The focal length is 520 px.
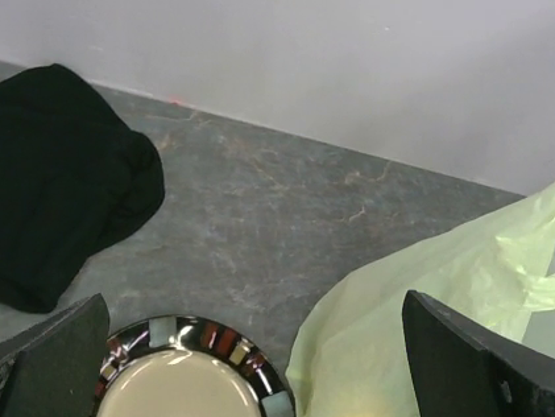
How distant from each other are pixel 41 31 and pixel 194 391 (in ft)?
1.43

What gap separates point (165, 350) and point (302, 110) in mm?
378

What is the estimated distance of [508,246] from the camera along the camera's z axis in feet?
1.25

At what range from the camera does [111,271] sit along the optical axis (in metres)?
0.53

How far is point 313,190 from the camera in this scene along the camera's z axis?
0.70m

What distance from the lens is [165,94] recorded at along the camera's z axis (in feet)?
2.22

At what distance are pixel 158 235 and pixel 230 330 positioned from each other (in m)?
0.14

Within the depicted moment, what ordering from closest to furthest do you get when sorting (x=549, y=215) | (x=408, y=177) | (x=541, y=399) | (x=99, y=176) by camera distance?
(x=541, y=399)
(x=549, y=215)
(x=99, y=176)
(x=408, y=177)

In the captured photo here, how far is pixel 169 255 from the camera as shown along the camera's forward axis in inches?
22.26

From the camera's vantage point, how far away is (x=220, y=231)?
0.61m

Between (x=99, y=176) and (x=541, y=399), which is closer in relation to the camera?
(x=541, y=399)

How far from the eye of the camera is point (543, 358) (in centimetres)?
10.4

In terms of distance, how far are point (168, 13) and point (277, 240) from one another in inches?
11.34

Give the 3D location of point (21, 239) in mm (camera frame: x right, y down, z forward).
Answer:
(-238, 29, 470)

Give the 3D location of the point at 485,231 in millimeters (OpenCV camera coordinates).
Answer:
(158, 18, 397)

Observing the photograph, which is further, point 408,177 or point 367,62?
point 408,177

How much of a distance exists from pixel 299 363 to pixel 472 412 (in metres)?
0.44

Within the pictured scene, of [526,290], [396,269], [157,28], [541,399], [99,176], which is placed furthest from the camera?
[157,28]

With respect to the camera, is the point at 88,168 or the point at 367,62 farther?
the point at 367,62

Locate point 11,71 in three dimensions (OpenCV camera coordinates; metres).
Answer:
(-0.317, -0.162, 0.612)

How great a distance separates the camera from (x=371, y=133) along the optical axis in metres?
0.76

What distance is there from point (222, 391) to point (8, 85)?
41.0 cm

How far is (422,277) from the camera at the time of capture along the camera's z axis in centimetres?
42.8
